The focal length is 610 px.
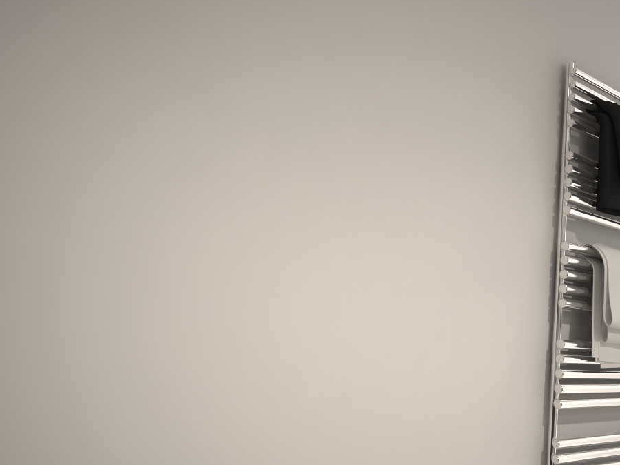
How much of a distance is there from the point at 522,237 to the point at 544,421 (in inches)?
17.5

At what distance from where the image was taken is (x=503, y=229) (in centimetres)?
139

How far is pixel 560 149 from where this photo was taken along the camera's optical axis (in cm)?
154

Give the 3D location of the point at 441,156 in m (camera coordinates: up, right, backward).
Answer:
(0.16, 0.28, -1.27)

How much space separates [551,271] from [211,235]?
0.93m

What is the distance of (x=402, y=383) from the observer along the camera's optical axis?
3.92 feet

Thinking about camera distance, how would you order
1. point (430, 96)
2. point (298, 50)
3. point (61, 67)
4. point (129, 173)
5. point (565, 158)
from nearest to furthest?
point (61, 67), point (129, 173), point (298, 50), point (430, 96), point (565, 158)

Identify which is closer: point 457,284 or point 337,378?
point 337,378

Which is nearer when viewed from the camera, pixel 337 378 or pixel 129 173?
pixel 129 173

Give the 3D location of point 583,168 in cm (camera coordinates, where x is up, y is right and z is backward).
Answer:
(17, 73, -161)

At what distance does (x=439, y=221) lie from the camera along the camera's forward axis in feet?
4.16

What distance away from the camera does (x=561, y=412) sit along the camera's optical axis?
1.51 meters

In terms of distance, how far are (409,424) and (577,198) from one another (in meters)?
0.72

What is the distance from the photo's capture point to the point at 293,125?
105 centimetres

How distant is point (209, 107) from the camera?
96cm

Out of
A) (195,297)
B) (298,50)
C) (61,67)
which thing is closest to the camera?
(61,67)

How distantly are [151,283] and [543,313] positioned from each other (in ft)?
3.25

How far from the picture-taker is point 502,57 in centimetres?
141

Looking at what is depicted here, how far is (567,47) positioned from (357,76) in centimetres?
76

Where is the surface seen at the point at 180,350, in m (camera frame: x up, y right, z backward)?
(-0.18, -0.19, -0.93)

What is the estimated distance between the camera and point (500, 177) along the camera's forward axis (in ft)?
4.57

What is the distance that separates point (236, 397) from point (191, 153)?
39 centimetres

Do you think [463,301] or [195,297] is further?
[463,301]
